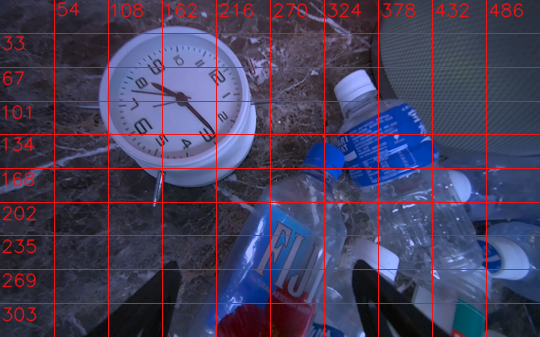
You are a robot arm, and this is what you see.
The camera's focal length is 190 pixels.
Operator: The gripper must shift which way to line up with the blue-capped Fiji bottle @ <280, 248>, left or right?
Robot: Right.
